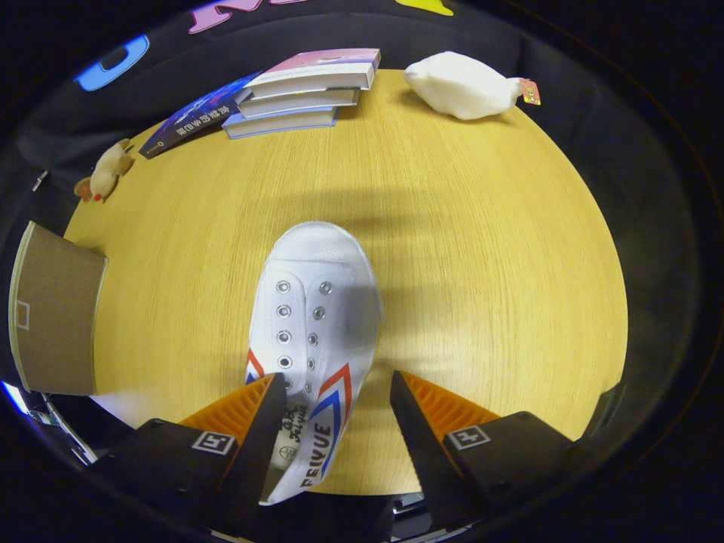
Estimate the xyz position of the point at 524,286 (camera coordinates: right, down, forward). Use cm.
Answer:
(14.5, 1.3, 18.6)

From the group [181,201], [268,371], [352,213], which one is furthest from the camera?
[181,201]

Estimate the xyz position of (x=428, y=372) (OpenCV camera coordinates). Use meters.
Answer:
(0.052, 0.087, 0.169)

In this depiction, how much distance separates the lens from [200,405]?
167 millimetres

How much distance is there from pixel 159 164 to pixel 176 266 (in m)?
0.29

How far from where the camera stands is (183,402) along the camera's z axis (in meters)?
0.17

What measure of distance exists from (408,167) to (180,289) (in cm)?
28.2

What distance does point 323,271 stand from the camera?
0.516ft

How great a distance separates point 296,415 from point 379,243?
16.3cm

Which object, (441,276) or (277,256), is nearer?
(277,256)

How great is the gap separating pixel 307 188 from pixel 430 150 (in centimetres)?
14.9

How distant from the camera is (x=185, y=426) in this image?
0.06 meters

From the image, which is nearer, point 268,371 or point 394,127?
point 268,371

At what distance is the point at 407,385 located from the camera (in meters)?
0.12

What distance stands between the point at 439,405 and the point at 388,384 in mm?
77

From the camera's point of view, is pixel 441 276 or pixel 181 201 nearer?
pixel 441 276

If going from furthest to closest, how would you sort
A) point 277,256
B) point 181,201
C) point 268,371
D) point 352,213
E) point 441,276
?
point 181,201
point 352,213
point 441,276
point 277,256
point 268,371

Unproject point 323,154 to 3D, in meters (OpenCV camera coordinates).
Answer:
(-0.040, -0.153, 0.252)

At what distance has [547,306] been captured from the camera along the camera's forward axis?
0.18m

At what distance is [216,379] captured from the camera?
0.18 m

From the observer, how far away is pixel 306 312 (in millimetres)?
149

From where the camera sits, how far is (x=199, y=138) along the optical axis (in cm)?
30.6

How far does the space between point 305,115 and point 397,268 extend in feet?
0.83
